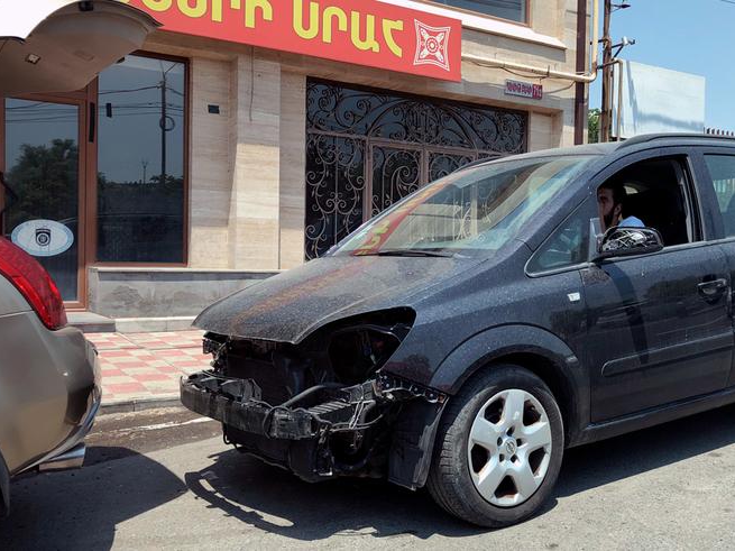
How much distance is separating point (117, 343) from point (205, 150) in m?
3.08

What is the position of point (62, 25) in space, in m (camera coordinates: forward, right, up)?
(3.22, -1.32, 1.08)

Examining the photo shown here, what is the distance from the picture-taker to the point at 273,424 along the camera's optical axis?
299 centimetres

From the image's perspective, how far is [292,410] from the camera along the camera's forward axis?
3.04m

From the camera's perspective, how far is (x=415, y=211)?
448cm

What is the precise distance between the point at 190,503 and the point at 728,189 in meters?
3.62

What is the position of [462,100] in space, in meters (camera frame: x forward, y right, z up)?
(12.25, 1.60, 2.94)

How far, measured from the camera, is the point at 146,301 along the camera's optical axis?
30.8ft

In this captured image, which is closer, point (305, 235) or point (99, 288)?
point (99, 288)

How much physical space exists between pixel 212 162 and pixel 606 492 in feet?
25.3

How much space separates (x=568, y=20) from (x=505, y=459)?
11826 mm

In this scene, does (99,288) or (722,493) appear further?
(99,288)

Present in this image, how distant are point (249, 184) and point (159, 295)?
76.3 inches

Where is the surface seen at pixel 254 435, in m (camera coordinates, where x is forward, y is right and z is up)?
(3.36, -0.52, -0.73)

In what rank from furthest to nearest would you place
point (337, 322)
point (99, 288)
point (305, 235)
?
1. point (305, 235)
2. point (99, 288)
3. point (337, 322)

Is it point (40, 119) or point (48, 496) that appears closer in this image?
point (48, 496)

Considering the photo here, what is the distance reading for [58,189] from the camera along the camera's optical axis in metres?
9.31

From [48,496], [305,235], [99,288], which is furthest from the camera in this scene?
[305,235]

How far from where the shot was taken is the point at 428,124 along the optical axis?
1205cm

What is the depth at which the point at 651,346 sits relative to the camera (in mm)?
3694

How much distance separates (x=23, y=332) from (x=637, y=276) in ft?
9.31

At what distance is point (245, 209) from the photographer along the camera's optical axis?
1011 centimetres

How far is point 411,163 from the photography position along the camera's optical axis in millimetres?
11912
